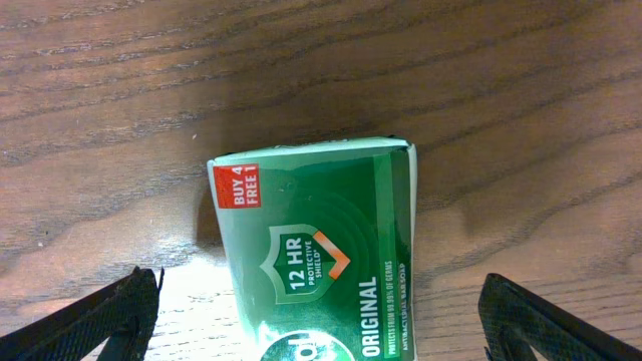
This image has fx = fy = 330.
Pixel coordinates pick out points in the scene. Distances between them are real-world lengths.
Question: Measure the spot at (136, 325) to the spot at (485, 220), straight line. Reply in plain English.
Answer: The estimated distance from the spot at (485, 220) to the spot at (136, 325) is 0.112 meters.

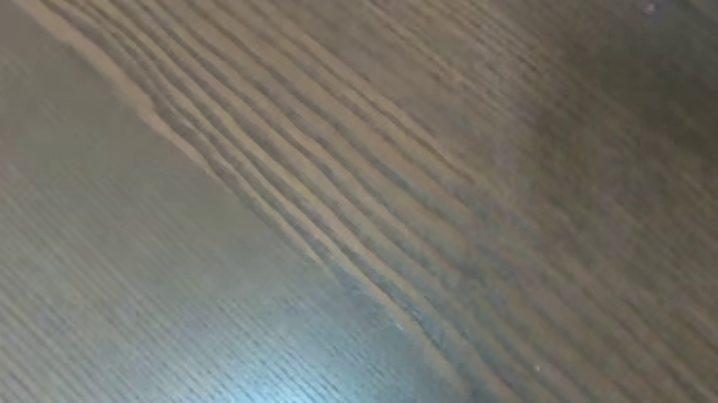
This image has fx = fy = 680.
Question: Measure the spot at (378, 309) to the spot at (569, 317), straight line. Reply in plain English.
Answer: The estimated distance from the spot at (569, 317) to the spot at (378, 309) is 0.086 meters.

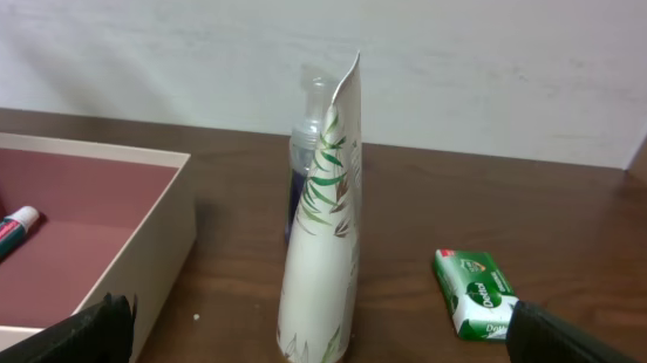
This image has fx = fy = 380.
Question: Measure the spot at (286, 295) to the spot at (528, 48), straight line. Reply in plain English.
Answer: The estimated distance from the spot at (528, 48) to the spot at (286, 295) is 0.526 meters.

